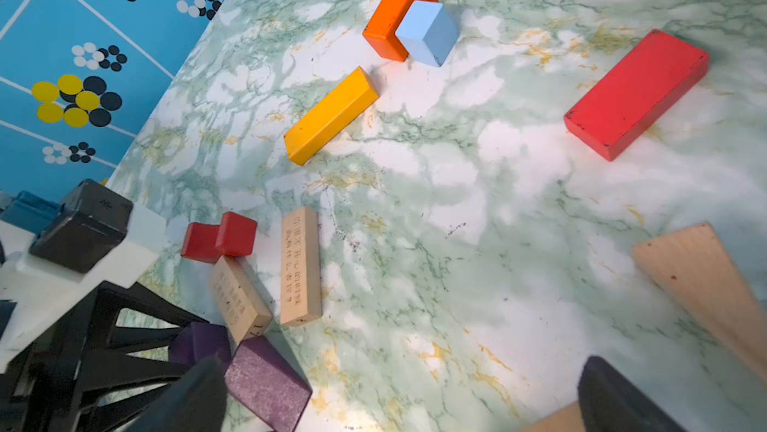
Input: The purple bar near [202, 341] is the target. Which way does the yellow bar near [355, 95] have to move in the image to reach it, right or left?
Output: Left.
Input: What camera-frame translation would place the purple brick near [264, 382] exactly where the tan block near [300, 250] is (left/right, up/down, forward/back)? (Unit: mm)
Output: Right by 16 mm, up by 71 mm and forward by 28 mm.
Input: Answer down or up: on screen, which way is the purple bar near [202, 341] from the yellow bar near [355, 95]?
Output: Down.
